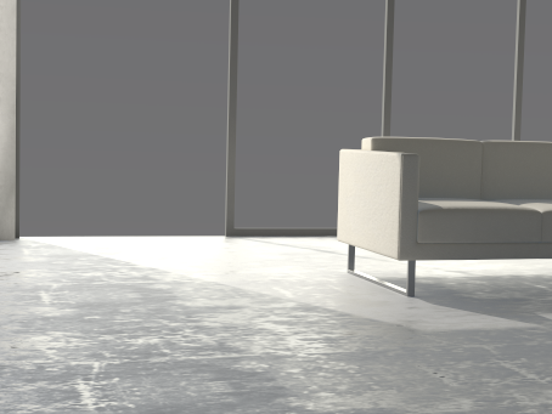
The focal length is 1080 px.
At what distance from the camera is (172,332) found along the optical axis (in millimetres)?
3553

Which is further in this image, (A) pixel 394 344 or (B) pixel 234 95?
(B) pixel 234 95

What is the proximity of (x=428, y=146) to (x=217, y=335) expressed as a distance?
1.89 meters

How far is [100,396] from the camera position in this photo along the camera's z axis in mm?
2689

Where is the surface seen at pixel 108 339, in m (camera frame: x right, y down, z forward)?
(-0.51, 0.41, 3.42)

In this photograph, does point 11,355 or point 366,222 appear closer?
point 11,355

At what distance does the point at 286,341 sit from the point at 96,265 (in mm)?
2046

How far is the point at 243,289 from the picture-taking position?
4.54 meters

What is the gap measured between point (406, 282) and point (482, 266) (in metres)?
1.21

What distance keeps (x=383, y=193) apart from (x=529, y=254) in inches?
26.8

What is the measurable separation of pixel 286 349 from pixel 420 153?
194 cm

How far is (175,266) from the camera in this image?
5.26 meters

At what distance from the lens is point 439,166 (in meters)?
5.03

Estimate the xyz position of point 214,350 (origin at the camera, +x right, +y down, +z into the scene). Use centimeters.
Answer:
(-18, 43, 327)

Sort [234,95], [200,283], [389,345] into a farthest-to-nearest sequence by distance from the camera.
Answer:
[234,95]
[200,283]
[389,345]

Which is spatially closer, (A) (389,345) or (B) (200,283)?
(A) (389,345)

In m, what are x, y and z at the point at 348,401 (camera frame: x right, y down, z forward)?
(0.18, 0.48, 2.66)

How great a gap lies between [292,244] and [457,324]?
2.71m

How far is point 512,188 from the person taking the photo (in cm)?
514

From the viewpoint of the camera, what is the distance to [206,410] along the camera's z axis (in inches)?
101

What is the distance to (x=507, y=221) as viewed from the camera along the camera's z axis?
4480mm

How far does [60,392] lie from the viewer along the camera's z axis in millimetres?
2723

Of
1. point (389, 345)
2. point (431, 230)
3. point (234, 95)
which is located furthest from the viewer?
point (234, 95)
